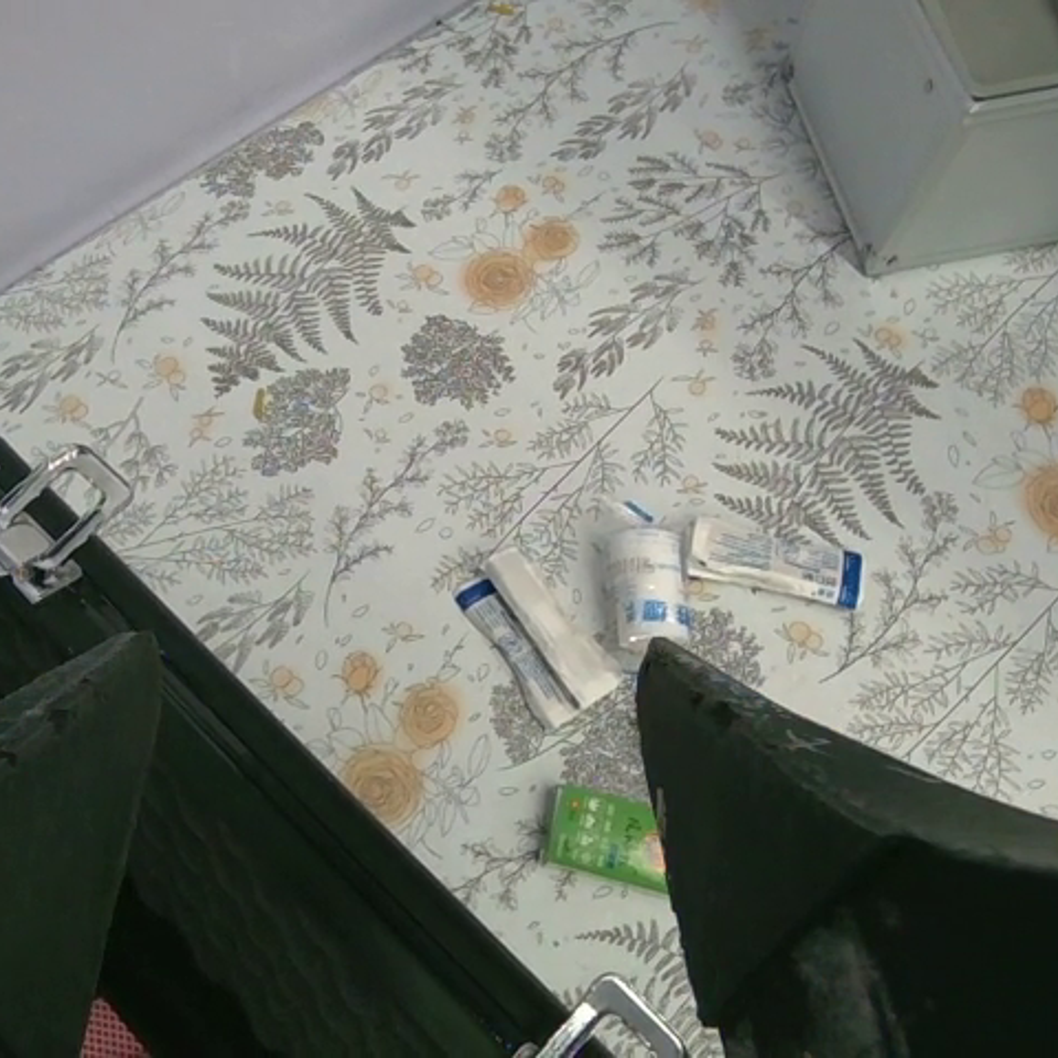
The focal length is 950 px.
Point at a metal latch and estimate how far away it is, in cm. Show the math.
Position in the image: (25, 556)
Endpoints: (8, 578), (102, 458)
Size in pixels = sqrt((102 - 8)^2 + (578 - 458)^2) = 152 px
Real size: about 3.8 cm
Depth = focal length * real size / size in pixels = 950 * 3.8 / 152 = 23.8 cm
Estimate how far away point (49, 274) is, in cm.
56.5
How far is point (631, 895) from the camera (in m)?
0.415
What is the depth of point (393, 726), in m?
0.450
